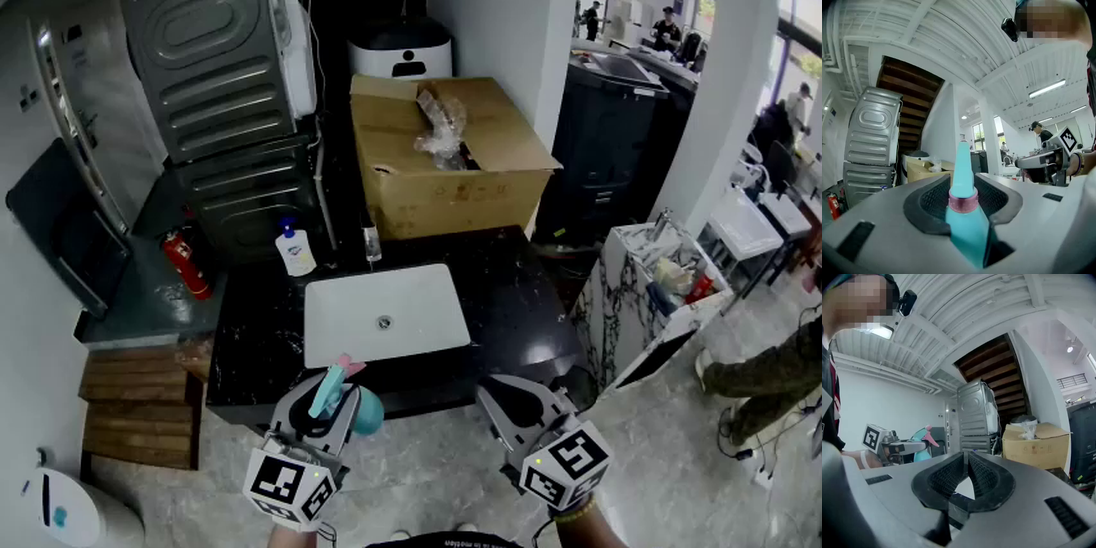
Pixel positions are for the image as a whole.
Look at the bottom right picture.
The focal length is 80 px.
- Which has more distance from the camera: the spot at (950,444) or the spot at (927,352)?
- The spot at (950,444).
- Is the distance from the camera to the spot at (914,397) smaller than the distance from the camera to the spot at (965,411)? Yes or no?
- No.
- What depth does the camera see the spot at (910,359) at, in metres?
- Around 1.63m.
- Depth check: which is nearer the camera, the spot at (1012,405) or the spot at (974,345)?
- The spot at (974,345).
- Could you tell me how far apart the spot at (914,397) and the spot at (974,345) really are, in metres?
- Around 2.09m.
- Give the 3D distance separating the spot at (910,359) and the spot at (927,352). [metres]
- Around 0.48m.
